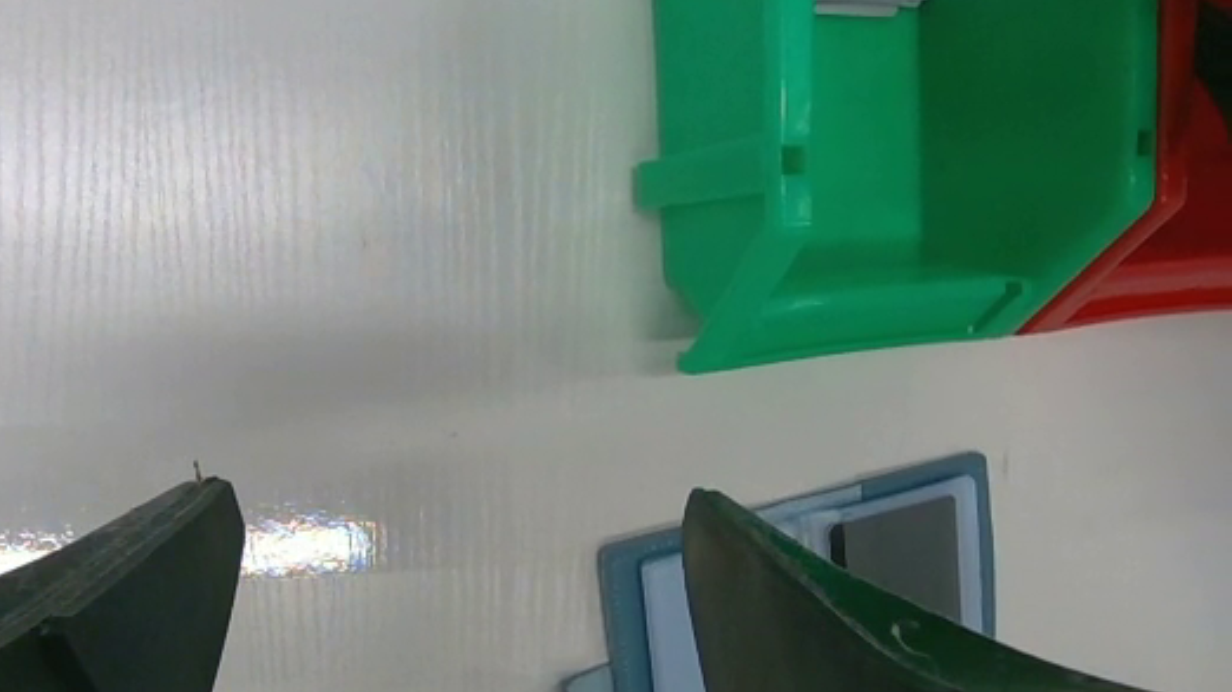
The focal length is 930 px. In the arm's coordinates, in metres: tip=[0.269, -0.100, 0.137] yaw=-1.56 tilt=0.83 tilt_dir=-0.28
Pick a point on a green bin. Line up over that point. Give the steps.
Green bin: pixel (905, 178)
Going straight down, the gripper lands at: (345, 411)
Error right in the picture ≈ 0.191 m
Error up in the picture ≈ 0.075 m
Picture right, in the arm's axes = (cos(yaw), sin(yaw)) = (cos(-1.56), sin(-1.56)) = (0.011, -1.000)
Picture up, in the arm's axes = (-sin(yaw), cos(yaw)) = (1.000, 0.011)
Move = error right · picture right + error up · picture up = 0.191 · (0.011, -1.000) + 0.075 · (1.000, 0.011) = (0.077, -0.190) m
Goal = tip + move = (0.269, -0.100) + (0.077, -0.190) = (0.346, -0.290) m
Distance to move = √(0.077² + (-0.190)²) = 0.205 m
Lined up to begin with (within 0.02 m)? 0.205 ≥ 0.02, so no
